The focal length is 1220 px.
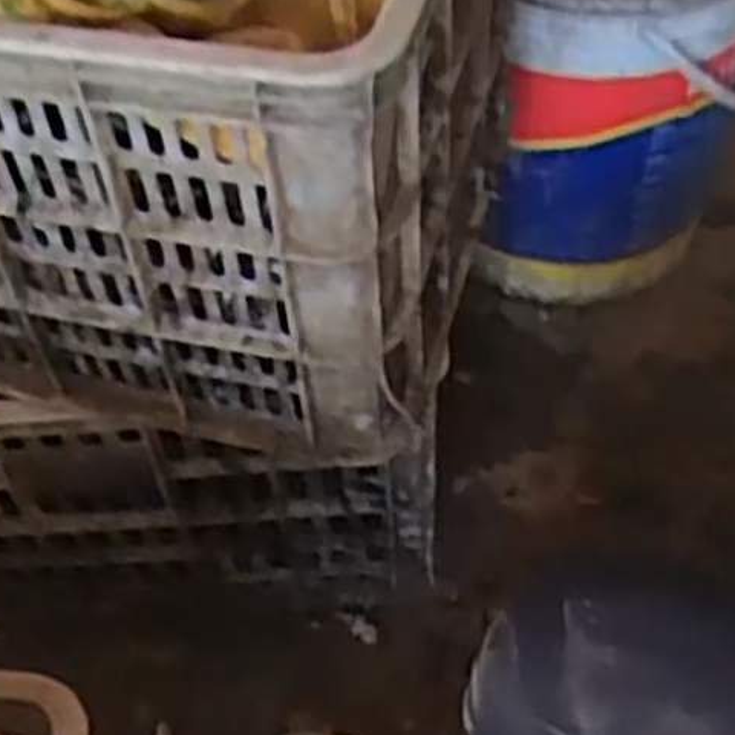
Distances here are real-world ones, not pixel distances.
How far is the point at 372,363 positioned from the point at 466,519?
424 millimetres

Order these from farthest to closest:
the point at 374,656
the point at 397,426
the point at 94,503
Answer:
the point at 374,656
the point at 94,503
the point at 397,426

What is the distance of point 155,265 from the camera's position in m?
0.63

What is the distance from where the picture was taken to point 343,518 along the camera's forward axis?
2.935ft

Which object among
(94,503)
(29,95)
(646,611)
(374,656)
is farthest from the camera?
(374,656)

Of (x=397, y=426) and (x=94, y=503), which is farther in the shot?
(x=94, y=503)

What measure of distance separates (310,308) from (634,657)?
24.4cm

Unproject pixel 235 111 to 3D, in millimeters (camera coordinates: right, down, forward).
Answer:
(-56, -108, 516)

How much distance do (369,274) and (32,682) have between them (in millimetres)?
283

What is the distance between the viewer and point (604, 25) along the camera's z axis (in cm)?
94.6

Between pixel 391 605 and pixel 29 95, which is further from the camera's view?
pixel 391 605

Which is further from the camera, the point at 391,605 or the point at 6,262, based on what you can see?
the point at 391,605

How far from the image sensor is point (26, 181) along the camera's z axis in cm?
60.2

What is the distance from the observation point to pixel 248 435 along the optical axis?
730mm

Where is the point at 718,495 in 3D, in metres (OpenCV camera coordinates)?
(0.303, 0.111, 1.073)

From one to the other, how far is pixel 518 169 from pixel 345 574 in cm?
37.5

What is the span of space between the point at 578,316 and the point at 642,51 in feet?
0.96

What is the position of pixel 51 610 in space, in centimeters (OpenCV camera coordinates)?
(-25.8, 19.8, 98.2)

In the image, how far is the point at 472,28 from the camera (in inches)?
28.43

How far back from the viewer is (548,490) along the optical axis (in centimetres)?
106.4

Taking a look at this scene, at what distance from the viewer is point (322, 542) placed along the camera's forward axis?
0.92 m

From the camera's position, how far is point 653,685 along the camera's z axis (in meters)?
0.46

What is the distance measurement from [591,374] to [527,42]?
0.33 m
